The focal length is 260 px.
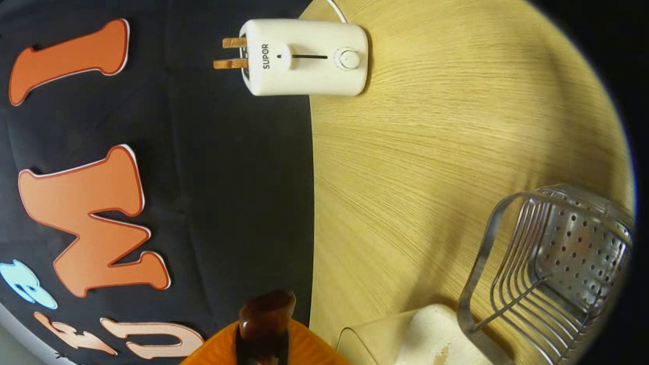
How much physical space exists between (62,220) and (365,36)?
64.7 centimetres

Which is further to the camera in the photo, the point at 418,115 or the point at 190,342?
the point at 190,342

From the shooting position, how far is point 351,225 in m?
0.42

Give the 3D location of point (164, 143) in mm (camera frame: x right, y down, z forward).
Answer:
(-277, -87, 376)

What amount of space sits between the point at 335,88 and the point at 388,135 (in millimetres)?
93

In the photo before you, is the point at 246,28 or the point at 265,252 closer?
the point at 246,28

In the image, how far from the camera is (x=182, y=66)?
0.36m

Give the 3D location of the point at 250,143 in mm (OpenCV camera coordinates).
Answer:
(-137, -85, 455)

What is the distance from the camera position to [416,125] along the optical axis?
0.835ft

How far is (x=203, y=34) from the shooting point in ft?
1.20

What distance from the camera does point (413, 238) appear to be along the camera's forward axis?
0.896 feet

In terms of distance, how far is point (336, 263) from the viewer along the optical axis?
0.48 m

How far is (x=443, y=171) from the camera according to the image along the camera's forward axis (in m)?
0.23

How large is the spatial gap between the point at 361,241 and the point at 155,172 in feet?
1.26

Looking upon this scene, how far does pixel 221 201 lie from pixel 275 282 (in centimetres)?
26.2

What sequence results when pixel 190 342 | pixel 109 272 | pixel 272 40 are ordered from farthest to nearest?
pixel 190 342
pixel 109 272
pixel 272 40

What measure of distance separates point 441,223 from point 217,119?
400 millimetres

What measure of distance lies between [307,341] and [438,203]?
0.634ft

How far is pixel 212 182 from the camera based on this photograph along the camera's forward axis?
17.11 inches

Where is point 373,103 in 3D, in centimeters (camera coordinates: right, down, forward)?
(7.0, -11.9, 32.2)

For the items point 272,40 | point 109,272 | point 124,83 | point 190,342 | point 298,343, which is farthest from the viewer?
point 190,342

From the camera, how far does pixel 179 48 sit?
35.2 centimetres

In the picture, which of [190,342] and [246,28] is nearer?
[246,28]
